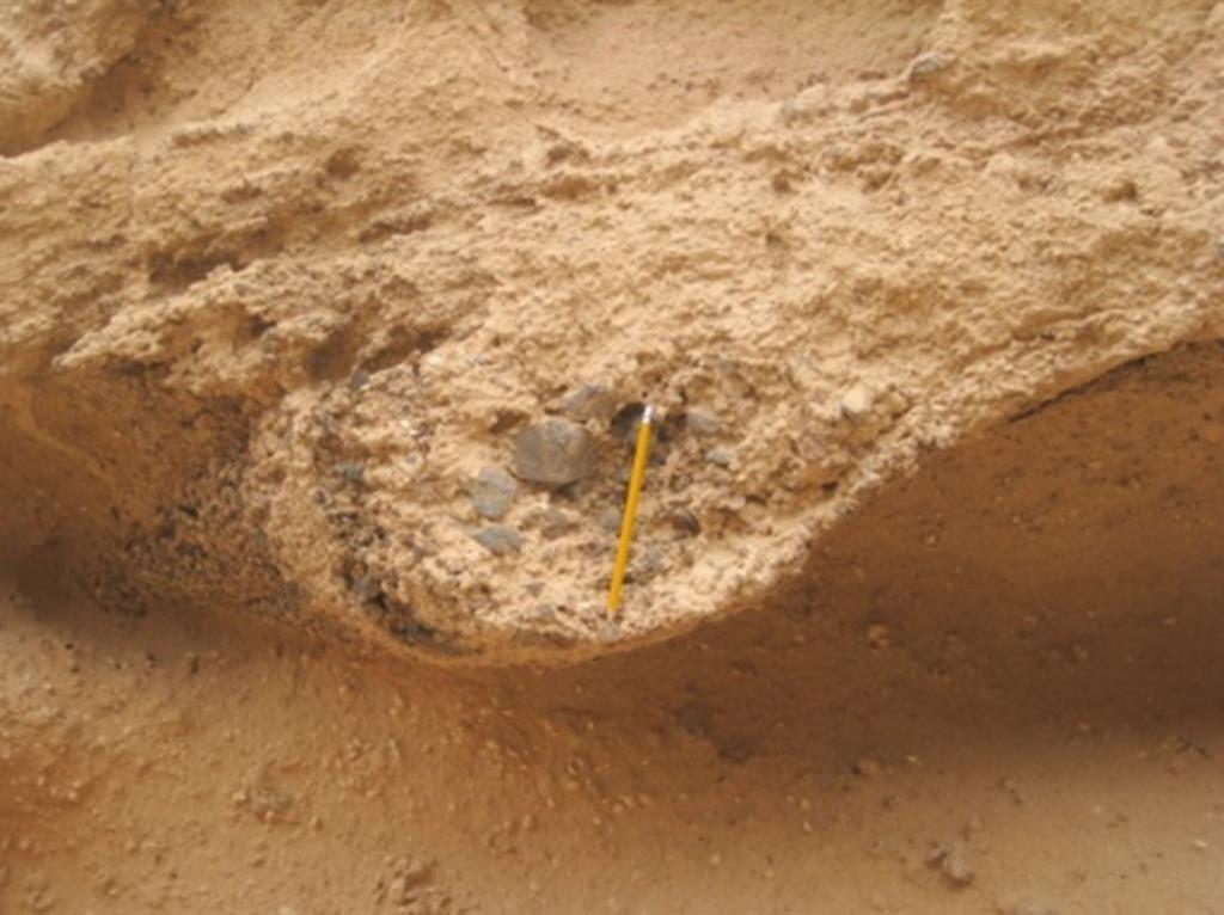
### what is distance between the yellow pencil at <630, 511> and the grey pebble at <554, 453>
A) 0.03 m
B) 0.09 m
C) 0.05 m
B)

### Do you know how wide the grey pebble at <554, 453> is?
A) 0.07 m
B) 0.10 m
A)

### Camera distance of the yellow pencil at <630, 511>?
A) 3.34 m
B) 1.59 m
B)

